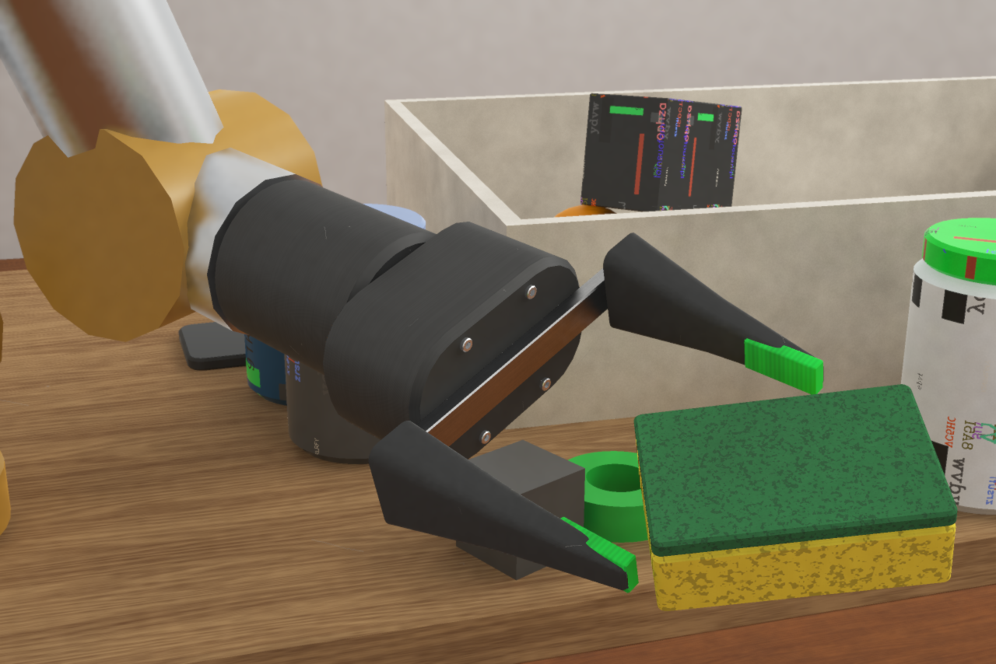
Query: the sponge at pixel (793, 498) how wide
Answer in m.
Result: ~0.087 m
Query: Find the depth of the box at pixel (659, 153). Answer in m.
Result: ~0.905 m
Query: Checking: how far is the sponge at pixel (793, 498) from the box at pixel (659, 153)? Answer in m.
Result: ~0.539 m
